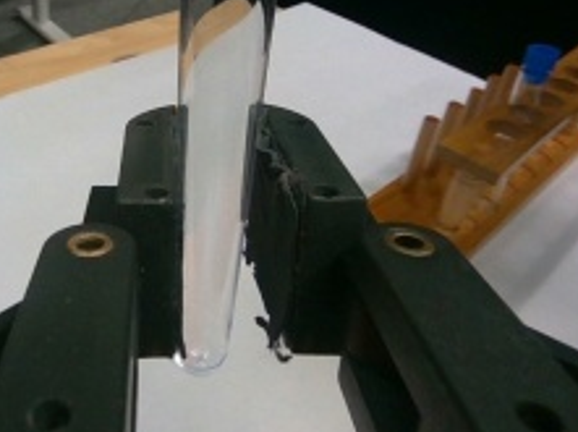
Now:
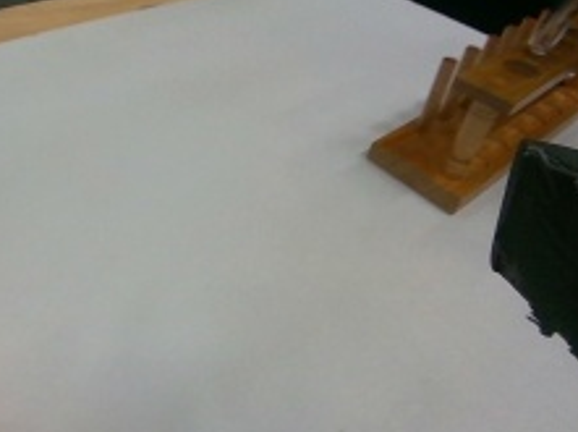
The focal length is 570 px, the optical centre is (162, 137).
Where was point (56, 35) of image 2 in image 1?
[25, 96]
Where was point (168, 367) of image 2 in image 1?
out of view
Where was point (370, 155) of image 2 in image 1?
hidden
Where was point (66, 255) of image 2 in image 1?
hidden
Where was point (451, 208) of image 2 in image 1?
hidden
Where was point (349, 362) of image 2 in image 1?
out of view
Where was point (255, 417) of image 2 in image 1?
out of view
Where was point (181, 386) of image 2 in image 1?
out of view
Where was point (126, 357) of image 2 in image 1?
out of view
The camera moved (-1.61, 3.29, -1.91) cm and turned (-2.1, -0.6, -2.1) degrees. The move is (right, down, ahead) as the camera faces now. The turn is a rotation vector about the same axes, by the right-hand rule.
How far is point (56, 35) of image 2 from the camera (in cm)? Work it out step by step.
Match in image 1: (25, 96)
Lens distortion: small
Corrected for the turn = (25, 96) rotated by (2.1, 0.6, 2.1) degrees = (33, 70)
Parallax in y = 70 - 35 = 35 px
Pixels from centre = 70 - 137 = -67 px
Depth = (focal length * move down - pixels from centre * move ahead) / parallax = (570 * 3.29 - (-67) * (-1.91)) / 35 = (1875.3 - 127.97) / 35 = 1747.33 / 35 = 49.9 cm
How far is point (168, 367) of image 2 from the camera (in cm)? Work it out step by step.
Match in image 1: out of view, so can't triangulate
Estimated depth: about 26.0 cm
